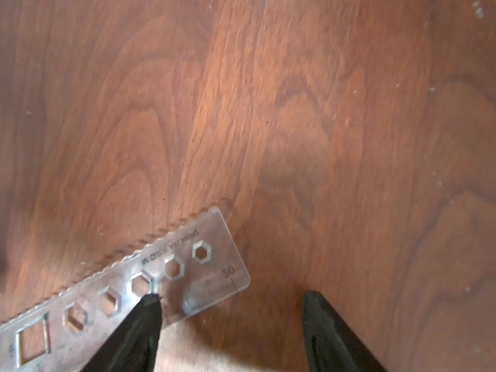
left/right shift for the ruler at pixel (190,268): Left by 20 mm.
